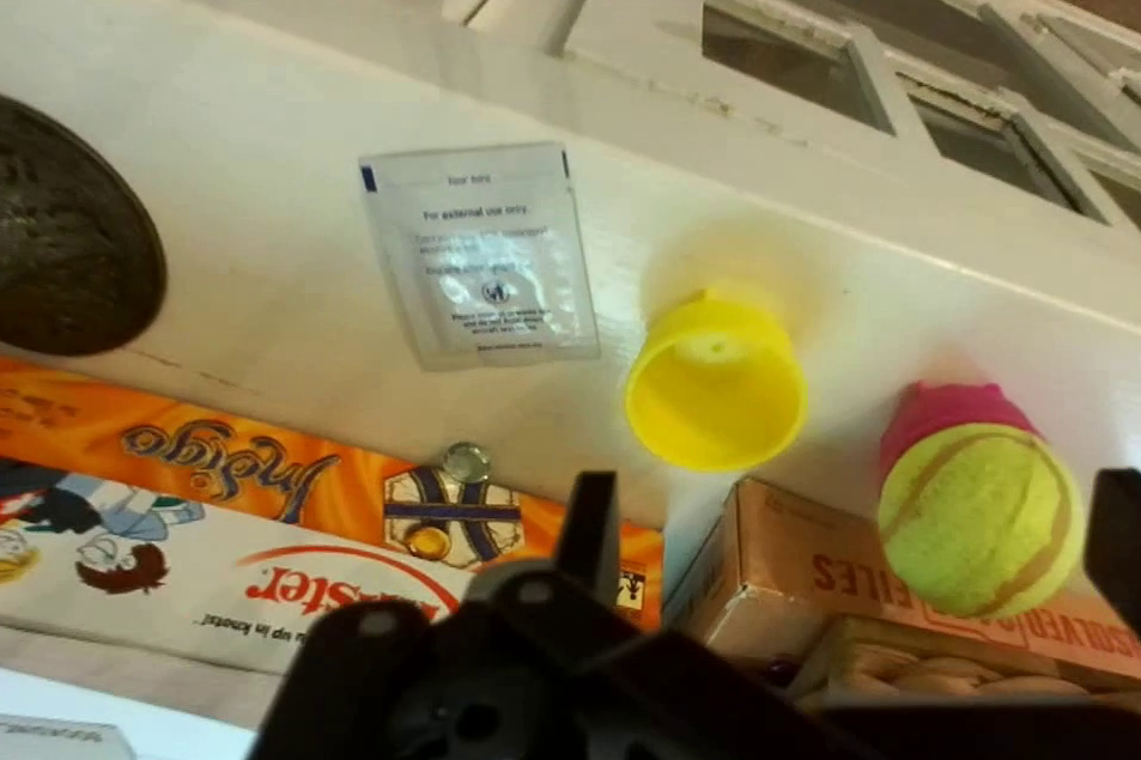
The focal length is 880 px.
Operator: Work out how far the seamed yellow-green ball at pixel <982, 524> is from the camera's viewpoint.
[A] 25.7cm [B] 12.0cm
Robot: A
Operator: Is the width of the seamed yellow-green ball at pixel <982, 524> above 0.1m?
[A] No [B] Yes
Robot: A
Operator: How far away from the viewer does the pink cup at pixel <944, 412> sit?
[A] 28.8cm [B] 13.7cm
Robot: A
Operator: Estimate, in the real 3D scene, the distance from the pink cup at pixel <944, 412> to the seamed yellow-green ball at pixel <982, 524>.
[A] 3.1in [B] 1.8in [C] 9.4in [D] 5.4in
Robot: B
